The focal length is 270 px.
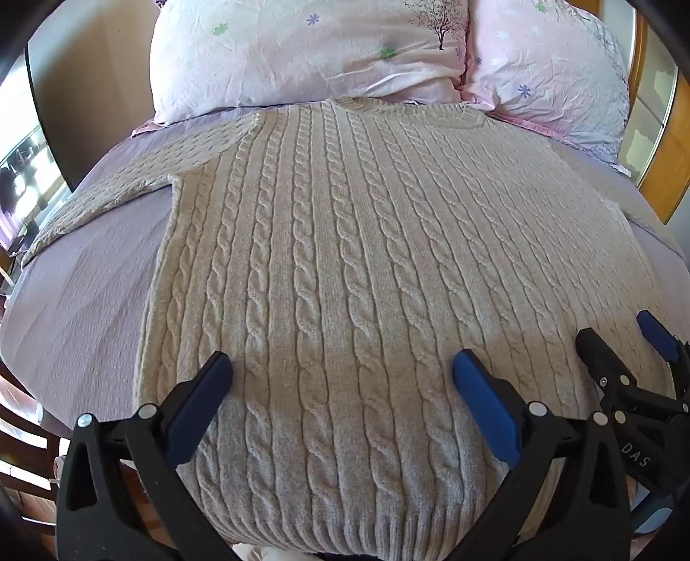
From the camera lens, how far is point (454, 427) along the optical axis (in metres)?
0.091

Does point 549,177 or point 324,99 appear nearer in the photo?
point 549,177

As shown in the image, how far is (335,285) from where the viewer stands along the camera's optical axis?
13.1 cm

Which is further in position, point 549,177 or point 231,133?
point 231,133

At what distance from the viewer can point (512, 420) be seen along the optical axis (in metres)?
0.059

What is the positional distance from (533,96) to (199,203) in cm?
49.1

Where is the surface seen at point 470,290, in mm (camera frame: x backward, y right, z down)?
(-128, 66, 4)

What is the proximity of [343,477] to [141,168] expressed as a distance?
1.164ft

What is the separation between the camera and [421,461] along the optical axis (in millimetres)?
83

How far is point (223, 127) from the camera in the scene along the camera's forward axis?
267 millimetres

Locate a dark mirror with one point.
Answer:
(86,86)

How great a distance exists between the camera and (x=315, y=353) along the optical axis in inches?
4.37

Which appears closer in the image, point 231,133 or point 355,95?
point 231,133

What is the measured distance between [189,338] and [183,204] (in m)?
0.112

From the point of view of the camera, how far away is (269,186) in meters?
0.182

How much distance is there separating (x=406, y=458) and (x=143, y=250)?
0.209 m

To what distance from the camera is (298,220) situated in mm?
159

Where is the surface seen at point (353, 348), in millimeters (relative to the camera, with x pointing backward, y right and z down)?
(-112, 4, 28)

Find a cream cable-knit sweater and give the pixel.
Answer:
[345, 242]
